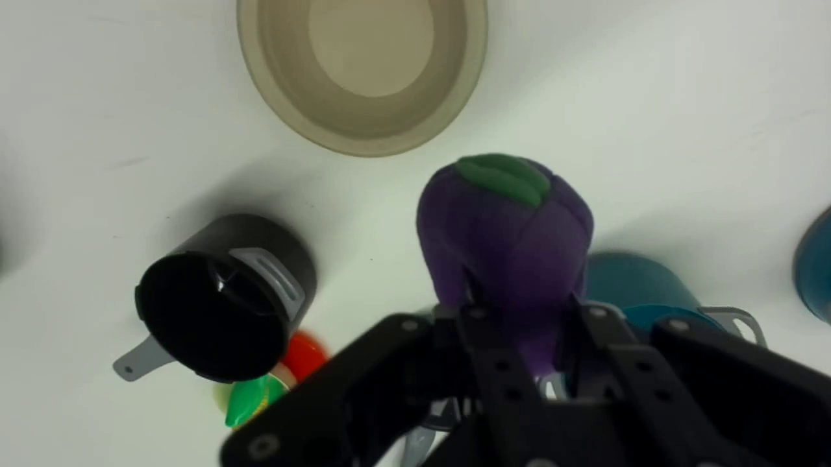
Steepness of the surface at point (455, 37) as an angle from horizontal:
63 deg
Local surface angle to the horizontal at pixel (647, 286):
89 deg
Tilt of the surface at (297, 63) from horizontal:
54 deg
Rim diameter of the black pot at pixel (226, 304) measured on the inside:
106 millimeters
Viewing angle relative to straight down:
26 deg
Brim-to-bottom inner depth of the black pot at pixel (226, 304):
75 millimeters
